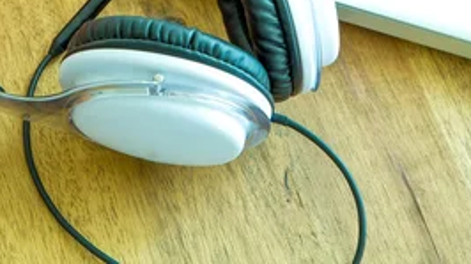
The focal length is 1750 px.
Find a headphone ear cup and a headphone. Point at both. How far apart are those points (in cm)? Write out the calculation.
Headphone ear cup: pixel (185, 98), depth ≈ 63.7 cm
Headphone: pixel (163, 55), depth ≈ 63.3 cm
Difference across the image ≈ 1.8 cm
Depth difference = 63.7 - 63.3 = 0.4 cm
Straight-line distance = √(difference across the image² + depth difference²) = √(1.8² + 0.4²) = 1.8 cm
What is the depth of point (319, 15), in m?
0.67
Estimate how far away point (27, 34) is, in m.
0.73
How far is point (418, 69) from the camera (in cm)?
74.6
